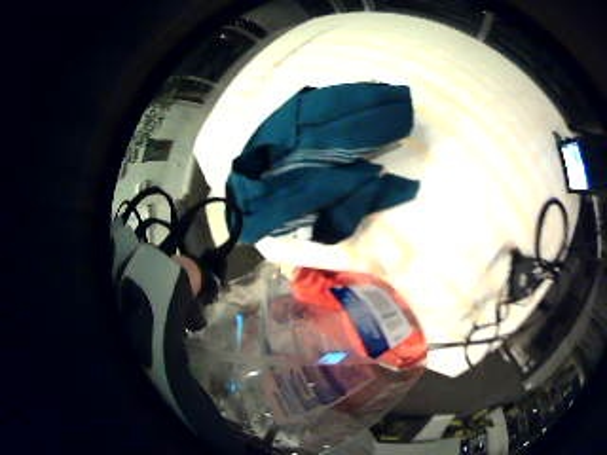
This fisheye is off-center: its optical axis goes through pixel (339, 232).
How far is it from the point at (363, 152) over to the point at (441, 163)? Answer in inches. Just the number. 4.6
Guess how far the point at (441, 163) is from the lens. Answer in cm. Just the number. 16.8
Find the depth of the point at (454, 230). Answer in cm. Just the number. 17.4
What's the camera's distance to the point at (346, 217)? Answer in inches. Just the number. 7.9
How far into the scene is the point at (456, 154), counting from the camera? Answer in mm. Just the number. 156
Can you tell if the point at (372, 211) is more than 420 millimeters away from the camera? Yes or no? No
